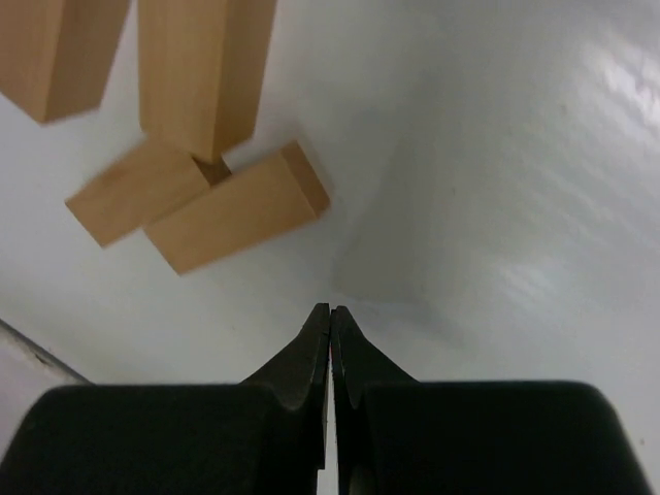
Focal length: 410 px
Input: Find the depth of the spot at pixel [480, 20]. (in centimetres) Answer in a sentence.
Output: Relative to the camera, the spot at pixel [480, 20] sits at a depth of 9.7 cm.
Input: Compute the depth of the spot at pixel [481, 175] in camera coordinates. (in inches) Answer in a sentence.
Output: Measured from the camera, the spot at pixel [481, 175] is 4.6 in away.
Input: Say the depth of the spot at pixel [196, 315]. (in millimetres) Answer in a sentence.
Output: Along the camera's viewing axis, the spot at pixel [196, 315] is 197 mm out.
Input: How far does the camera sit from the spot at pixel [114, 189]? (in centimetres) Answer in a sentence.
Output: The camera is separated from the spot at pixel [114, 189] by 15.4 cm.
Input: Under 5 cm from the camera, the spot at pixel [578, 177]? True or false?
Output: false
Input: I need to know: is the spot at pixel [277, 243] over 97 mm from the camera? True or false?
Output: true
